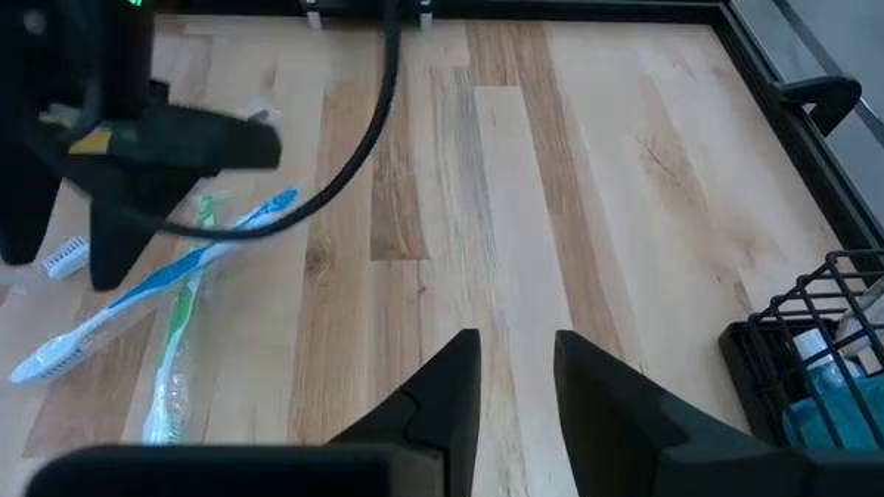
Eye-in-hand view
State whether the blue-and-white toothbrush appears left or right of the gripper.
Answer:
Left.
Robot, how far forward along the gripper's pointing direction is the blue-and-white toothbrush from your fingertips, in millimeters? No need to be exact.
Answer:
Approximately 131 mm.
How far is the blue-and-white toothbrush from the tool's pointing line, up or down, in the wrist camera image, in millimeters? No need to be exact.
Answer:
Down by 77 mm.
